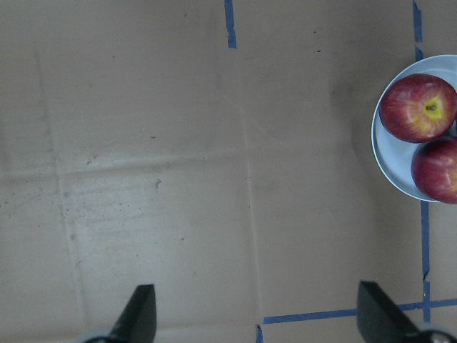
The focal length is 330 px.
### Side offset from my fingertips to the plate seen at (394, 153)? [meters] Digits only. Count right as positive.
0.198

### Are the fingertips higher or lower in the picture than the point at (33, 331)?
Higher

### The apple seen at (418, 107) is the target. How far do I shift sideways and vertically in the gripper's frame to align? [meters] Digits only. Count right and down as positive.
[0.191, -0.109]

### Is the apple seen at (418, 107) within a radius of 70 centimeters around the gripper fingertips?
Yes

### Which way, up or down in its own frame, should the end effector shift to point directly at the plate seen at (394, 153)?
up

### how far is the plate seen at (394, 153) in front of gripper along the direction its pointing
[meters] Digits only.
0.268

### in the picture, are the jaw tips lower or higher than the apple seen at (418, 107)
Lower

